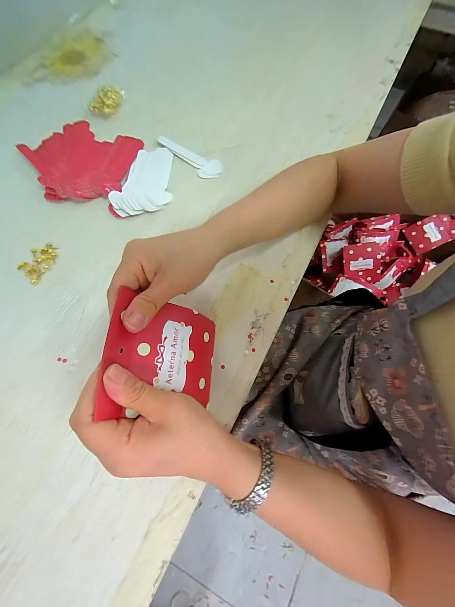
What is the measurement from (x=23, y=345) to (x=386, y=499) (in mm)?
439

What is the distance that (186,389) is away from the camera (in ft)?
0.69

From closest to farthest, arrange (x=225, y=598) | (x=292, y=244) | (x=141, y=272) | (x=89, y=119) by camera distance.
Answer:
(x=141, y=272), (x=292, y=244), (x=89, y=119), (x=225, y=598)

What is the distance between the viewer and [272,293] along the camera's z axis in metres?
0.31

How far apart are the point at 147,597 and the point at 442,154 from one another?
1.558 feet

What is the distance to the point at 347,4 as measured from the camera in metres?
0.53

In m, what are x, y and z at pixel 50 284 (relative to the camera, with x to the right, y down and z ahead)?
(-0.236, -0.026, 0.307)

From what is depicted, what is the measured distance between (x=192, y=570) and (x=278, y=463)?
932mm

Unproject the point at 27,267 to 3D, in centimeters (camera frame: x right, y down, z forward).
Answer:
(-27.4, -4.9, 31.5)

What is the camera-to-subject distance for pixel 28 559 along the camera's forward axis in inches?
8.52

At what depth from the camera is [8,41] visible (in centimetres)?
47.7

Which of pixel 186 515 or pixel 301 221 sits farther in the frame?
pixel 301 221

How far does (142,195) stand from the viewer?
0.35 metres

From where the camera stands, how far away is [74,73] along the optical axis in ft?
1.54

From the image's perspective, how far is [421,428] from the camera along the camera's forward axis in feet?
0.71

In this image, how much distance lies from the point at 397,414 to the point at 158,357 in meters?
0.25

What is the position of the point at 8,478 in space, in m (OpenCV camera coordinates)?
(-0.227, 0.180, 0.237)

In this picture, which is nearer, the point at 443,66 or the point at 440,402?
the point at 440,402

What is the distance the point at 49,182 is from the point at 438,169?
0.48 m

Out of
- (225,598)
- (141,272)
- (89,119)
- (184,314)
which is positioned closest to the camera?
(141,272)

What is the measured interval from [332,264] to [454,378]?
61.0 cm

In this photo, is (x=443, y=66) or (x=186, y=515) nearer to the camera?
(x=186, y=515)

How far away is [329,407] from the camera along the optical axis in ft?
1.07
